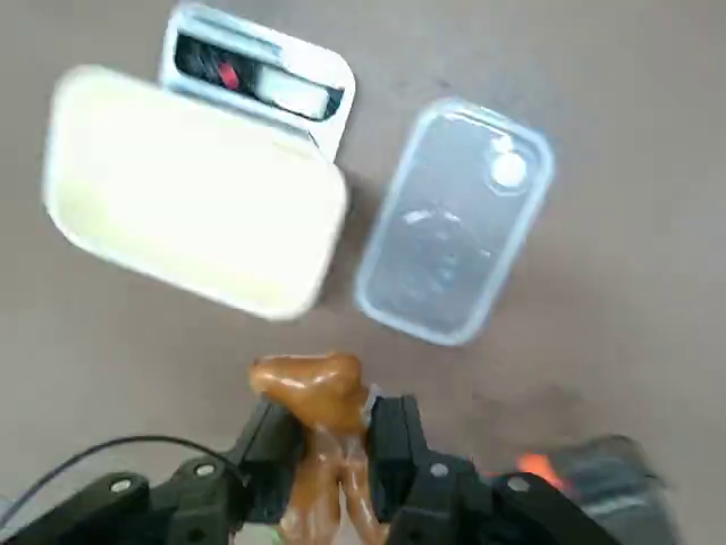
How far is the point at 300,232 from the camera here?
32.8 centimetres

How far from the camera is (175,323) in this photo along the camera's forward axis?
1.383ft

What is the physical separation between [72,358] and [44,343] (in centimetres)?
3.2

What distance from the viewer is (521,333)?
0.381m

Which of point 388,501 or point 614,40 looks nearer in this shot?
point 388,501

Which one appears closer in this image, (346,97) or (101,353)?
(346,97)

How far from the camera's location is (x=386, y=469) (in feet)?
0.351

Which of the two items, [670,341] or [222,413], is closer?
[670,341]

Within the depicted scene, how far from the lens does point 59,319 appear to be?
0.438 metres

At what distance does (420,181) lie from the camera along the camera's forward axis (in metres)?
0.355

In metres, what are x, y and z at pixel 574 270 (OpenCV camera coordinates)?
(0.171, -0.005, 0.360)

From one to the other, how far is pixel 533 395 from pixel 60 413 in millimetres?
491

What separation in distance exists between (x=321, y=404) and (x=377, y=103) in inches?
10.90

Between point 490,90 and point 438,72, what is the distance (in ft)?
0.137

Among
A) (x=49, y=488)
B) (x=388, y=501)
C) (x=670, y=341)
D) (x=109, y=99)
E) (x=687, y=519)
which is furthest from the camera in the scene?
(x=49, y=488)

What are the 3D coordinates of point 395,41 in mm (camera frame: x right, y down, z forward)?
(22, -178, 329)

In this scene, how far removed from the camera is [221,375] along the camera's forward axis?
1.416 ft

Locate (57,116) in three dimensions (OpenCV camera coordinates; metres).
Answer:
(-0.200, -0.104, 0.281)

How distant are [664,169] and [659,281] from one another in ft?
0.291

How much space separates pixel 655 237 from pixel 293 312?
0.287m

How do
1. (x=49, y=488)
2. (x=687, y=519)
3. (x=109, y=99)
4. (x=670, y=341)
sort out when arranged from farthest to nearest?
(x=49, y=488) > (x=687, y=519) > (x=670, y=341) > (x=109, y=99)

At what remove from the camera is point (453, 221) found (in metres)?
0.361

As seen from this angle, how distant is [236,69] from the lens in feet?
1.094
